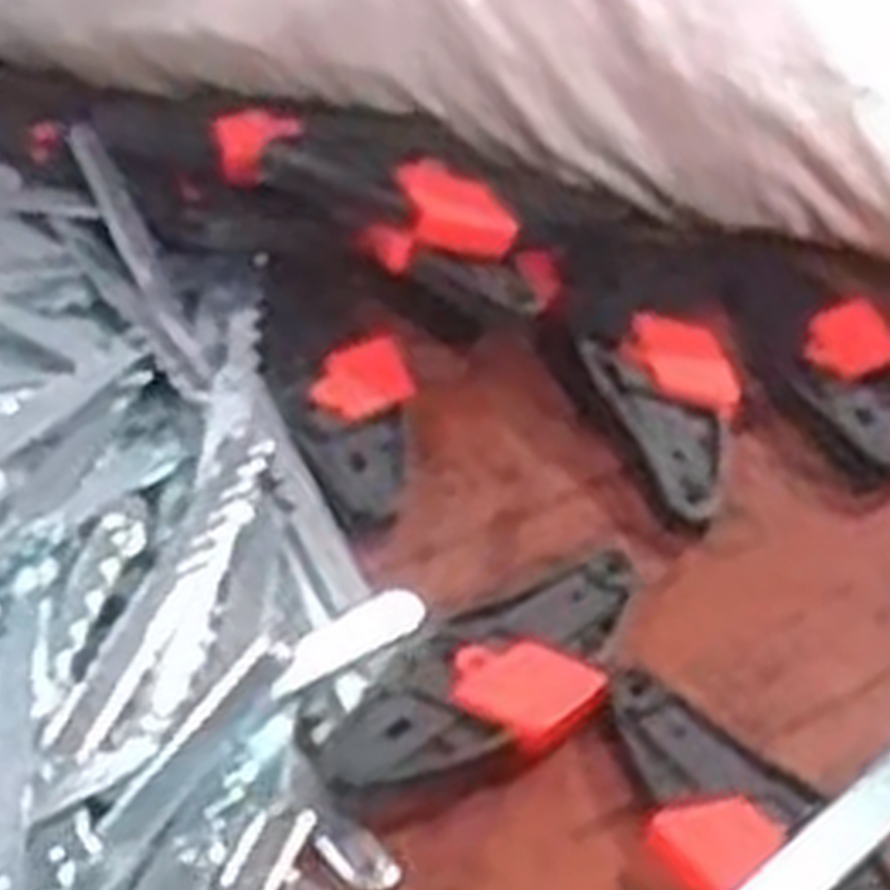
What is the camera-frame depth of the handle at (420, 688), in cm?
58.2
